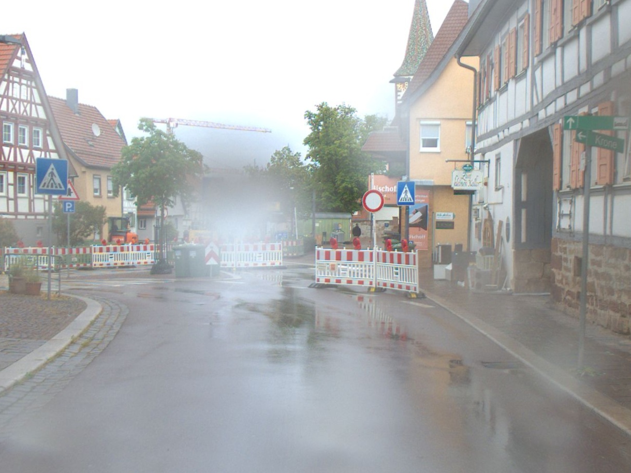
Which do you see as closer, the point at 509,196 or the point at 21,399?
the point at 21,399

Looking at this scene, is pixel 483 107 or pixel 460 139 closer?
pixel 483 107

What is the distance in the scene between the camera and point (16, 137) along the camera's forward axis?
46.9m

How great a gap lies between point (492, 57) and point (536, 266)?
21.5ft

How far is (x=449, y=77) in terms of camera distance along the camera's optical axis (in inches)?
1339

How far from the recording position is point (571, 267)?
50.1 ft

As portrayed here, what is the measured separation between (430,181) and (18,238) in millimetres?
22013

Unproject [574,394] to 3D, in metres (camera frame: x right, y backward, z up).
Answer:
(2.51, -8.05, -1.46)

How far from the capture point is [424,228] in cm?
3455

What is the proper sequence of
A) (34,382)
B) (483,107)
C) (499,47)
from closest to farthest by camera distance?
1. (34,382)
2. (499,47)
3. (483,107)

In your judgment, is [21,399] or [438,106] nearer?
[21,399]

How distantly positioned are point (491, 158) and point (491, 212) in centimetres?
151

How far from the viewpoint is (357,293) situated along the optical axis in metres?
22.4

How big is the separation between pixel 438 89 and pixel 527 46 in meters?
15.1

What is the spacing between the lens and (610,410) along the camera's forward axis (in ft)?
24.1

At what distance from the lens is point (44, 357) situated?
999 cm

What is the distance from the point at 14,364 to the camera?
9319 millimetres

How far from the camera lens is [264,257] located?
35.4 metres

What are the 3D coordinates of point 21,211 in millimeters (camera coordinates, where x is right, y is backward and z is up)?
(-16595, -47583, 1340)

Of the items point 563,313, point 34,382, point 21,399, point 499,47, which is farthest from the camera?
point 499,47

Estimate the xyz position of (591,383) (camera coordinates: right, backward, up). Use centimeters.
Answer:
(300, -899, -151)

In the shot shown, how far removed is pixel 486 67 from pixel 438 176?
31.1ft

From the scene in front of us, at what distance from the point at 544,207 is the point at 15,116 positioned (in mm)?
34984
